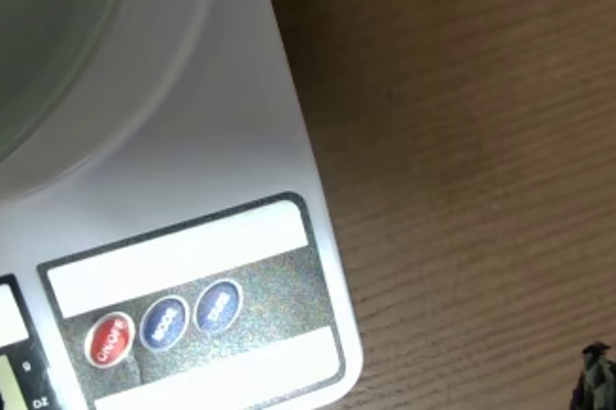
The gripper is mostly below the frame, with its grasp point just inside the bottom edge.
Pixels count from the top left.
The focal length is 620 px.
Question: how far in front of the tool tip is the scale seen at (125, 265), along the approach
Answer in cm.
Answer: 5.7 cm.

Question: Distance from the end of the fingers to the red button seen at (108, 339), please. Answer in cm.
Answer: 7.5 cm.

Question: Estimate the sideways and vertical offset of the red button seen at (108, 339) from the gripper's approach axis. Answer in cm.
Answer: Left 4.5 cm, down 3.2 cm.

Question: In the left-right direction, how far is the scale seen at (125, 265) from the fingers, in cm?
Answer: Left 4.0 cm.

